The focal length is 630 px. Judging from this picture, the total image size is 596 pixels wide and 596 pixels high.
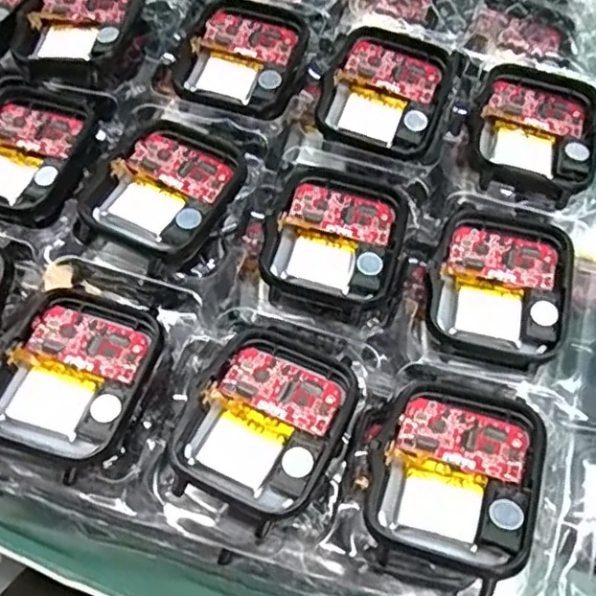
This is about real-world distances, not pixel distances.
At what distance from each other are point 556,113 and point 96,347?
155 mm

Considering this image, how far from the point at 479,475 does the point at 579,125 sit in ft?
0.379

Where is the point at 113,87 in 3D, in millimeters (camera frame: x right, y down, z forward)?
(-60, -69, 205)

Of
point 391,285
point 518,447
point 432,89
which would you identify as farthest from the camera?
point 432,89

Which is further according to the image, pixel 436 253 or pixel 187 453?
pixel 436 253

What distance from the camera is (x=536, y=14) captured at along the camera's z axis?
228 mm

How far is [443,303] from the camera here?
0.180m

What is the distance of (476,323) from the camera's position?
0.575 feet

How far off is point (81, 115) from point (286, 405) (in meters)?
0.115

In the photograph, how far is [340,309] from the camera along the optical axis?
17.3 cm

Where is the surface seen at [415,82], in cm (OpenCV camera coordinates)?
(3.8, -7.0, 20.6)

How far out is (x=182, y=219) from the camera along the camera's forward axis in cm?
17.7

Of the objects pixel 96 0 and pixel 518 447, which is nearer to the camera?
pixel 518 447

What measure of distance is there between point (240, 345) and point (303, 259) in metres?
0.032

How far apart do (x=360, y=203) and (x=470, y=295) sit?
0.042 meters

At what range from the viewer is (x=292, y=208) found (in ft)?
0.610

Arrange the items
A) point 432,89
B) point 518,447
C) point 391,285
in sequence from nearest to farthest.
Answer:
point 518,447 → point 391,285 → point 432,89

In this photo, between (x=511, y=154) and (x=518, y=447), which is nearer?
(x=518, y=447)

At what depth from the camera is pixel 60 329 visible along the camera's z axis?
0.553 feet

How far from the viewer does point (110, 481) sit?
0.497 feet

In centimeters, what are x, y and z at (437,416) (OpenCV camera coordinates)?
(3.5, 3.0, 16.0)

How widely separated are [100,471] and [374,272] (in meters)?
0.089

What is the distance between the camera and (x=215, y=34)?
0.700 ft
